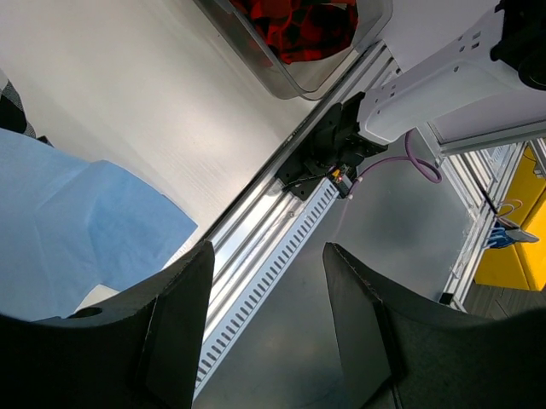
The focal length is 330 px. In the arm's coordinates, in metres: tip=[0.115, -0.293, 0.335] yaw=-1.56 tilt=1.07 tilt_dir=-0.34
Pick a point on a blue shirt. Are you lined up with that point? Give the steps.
Blue shirt: at (76, 230)
Going straight down, the gripper lands at: (136, 244)
Error right in the image ≈ -0.067 m
Error up in the image ≈ 0.014 m
Image right, in the arm's axes = (cos(yaw), sin(yaw)) = (cos(-1.56), sin(-1.56)) = (0.011, -1.000)
Image up, in the arm's axes = (-sin(yaw), cos(yaw)) = (1.000, 0.011)
Move = error right × image right + error up × image up = -0.067 × (0.011, -1.000) + 0.014 × (1.000, 0.011) = (0.013, 0.067) m
Goal = tip + move = (0.115, -0.293) + (0.013, 0.067) = (0.128, -0.226) m
Distance to move = √(0.013² + 0.067²) = 0.068 m
Lined up (within 0.02 m)? 0.068 ≥ 0.02, so no
